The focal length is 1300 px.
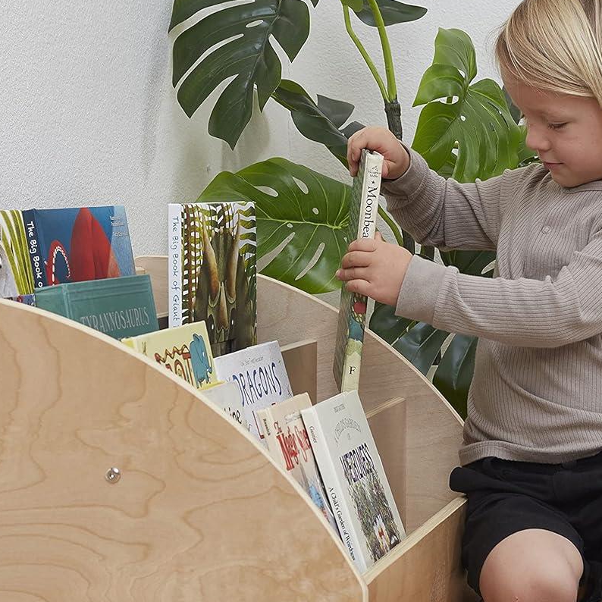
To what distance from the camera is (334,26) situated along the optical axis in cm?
223

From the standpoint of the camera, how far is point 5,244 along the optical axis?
121 centimetres

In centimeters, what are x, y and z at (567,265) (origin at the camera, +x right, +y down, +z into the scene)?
(29, -4, 138)

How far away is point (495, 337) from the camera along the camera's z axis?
4.45ft

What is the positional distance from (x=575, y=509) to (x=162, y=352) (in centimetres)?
51

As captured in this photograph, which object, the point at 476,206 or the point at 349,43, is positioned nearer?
the point at 476,206

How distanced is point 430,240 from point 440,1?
73 cm

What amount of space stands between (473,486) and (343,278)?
278 mm

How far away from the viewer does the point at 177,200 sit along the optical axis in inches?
71.4

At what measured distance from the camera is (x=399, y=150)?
153 centimetres

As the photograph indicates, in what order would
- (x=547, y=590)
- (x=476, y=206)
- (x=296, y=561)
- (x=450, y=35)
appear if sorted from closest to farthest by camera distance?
(x=296, y=561)
(x=547, y=590)
(x=476, y=206)
(x=450, y=35)

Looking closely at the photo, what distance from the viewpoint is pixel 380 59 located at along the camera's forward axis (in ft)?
7.35

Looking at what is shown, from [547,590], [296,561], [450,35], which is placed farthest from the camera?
[450,35]

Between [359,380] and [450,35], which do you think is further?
[450,35]

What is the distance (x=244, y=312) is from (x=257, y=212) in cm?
38

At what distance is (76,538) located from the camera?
3.45ft

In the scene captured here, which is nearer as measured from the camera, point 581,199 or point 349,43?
point 581,199

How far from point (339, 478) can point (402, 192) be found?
0.47 m

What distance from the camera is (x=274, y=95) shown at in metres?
1.88

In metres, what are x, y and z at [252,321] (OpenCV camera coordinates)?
(-0.05, 0.02, 1.49)

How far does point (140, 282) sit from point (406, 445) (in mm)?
459

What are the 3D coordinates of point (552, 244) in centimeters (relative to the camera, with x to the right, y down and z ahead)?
(28, -6, 144)

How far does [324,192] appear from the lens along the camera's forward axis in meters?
1.80
